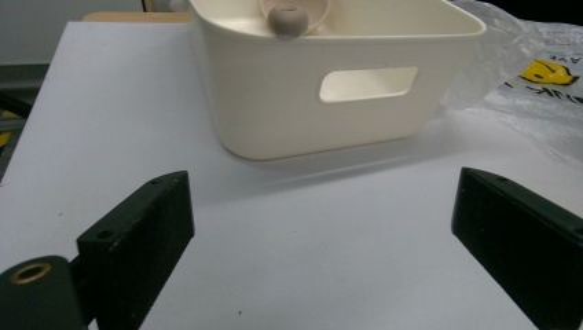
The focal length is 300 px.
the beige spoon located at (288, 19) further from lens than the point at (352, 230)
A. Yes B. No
B
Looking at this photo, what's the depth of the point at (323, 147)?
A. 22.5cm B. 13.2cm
A
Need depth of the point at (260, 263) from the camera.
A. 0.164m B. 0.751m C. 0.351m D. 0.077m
A
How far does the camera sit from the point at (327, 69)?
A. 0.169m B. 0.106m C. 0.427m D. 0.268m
A
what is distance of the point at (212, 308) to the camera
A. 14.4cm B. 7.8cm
A
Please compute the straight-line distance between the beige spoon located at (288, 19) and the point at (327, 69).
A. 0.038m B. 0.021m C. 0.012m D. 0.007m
A
